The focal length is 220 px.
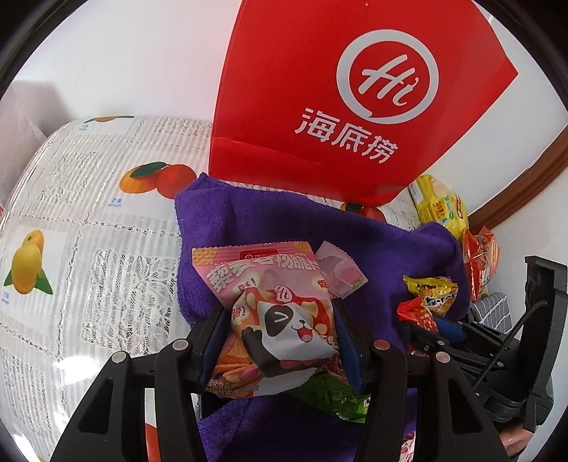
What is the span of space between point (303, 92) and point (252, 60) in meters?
0.044

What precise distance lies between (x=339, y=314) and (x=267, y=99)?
0.148 meters

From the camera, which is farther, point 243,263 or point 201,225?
point 201,225

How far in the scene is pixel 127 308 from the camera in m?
0.129

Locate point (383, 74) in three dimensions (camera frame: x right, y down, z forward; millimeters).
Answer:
(72, -120, 103)

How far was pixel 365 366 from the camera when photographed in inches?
2.65

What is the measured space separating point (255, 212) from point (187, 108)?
7.73 inches

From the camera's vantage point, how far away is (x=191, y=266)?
12.9 centimetres

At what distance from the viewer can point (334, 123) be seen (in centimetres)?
15.0

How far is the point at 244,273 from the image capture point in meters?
0.104

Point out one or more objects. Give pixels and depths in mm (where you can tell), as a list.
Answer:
- pink panda snack bag (280, 320): 85 mm
- counter (86, 221)

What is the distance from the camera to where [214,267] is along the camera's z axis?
0.344 ft

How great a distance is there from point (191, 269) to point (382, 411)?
0.403 ft

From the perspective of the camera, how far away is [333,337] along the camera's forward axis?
0.092 m

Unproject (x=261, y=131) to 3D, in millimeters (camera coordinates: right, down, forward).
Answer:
(-15, -94, 161)

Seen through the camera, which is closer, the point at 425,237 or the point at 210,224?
the point at 210,224

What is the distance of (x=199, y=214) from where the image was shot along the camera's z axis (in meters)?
0.149

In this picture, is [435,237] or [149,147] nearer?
[149,147]
